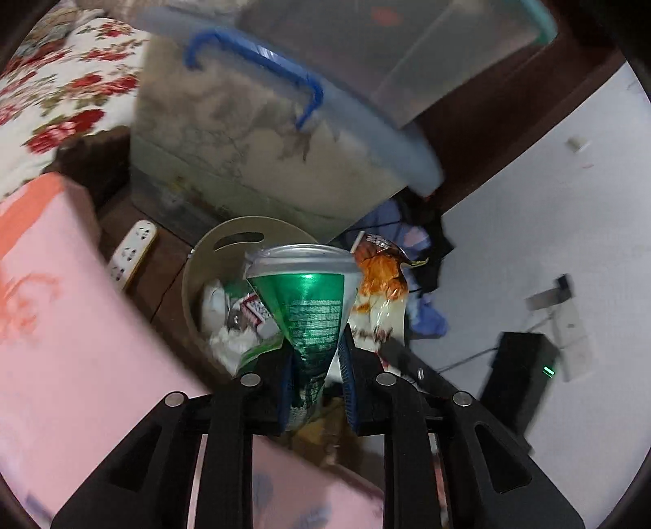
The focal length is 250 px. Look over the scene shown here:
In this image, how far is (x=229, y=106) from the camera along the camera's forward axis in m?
0.21

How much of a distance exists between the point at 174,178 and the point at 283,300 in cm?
33.2

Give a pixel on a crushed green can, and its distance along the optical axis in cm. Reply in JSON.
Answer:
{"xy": [305, 297], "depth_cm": 9.8}

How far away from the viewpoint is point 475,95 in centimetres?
74.5

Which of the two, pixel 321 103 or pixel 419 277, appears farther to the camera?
pixel 419 277

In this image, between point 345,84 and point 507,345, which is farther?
point 345,84

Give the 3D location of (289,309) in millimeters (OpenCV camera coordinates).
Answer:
(-12, 14, 98)

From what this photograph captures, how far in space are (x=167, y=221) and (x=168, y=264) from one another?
82 millimetres

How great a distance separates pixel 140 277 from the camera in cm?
36.6

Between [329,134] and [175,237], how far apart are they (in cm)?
37.8

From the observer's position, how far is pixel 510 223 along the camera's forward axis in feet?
2.28

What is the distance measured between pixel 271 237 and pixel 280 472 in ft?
0.91

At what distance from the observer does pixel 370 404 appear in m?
0.07

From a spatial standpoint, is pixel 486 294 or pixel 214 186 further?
pixel 486 294

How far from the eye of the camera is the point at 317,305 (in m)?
0.10

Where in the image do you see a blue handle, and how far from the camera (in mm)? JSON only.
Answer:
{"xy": [271, 61], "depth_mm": 155}

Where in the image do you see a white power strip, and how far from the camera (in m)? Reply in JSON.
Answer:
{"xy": [134, 248], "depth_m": 0.353}

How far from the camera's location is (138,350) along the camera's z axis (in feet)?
0.48

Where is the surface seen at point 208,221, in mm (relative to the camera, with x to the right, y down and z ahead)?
(-179, -84, 370)

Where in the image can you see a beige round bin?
[228, 240]

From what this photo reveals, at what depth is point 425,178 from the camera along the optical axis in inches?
9.83
